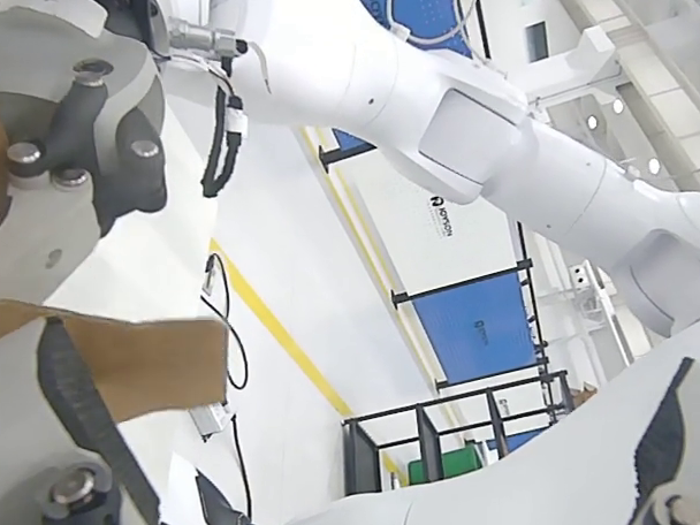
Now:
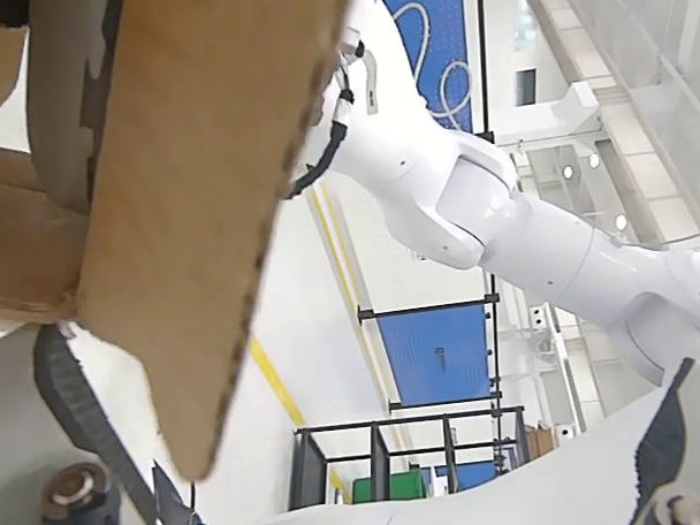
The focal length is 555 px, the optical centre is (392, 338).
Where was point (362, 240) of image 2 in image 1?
[387, 224]
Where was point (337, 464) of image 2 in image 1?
[389, 449]
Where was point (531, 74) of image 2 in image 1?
[540, 27]
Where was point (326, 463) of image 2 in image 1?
[377, 450]
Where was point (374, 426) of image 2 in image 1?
[420, 408]
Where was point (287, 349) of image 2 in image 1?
[324, 343]
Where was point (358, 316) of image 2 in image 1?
[393, 300]
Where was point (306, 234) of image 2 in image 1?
[328, 225]
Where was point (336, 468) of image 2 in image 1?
[388, 453]
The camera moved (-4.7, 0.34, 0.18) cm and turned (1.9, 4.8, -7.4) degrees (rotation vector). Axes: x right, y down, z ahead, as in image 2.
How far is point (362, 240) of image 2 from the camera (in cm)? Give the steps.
Same point in image 1: (387, 224)
Lens distortion: small
Corrected for the turn = (387, 224) rotated by (-1.9, -4.8, 7.4) degrees = (354, 240)
Parallax in x = 354 - 362 = -8 px, too small to triangulate
Depth by eye ≈ 374.7 cm
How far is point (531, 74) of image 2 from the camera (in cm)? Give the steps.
Same point in image 1: (540, 27)
Lens distortion: small
Corrected for the turn = (540, 27) rotated by (-1.9, -4.8, 7.4) degrees = (525, 75)
Parallax in x = 525 - 531 = -6 px, too small to triangulate
Depth by eye ≈ 582.0 cm
